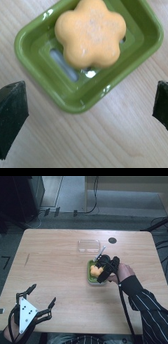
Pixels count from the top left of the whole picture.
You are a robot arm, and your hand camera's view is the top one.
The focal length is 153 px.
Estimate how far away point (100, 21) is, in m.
0.123
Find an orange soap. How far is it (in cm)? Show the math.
Pixel: (90, 33)
Endpoints: (55, 34), (124, 34)
Span in pixels = 124 − 55 = 69 px
Actual span ≈ 5.9 cm
Distance from the camera = focal length × actual span / span in pixels = 153 × 5.9 / 69 = 13.1 cm
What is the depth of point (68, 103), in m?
0.133
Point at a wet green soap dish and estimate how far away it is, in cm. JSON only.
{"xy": [40, 45], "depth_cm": 14.8}
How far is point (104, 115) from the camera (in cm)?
17.6
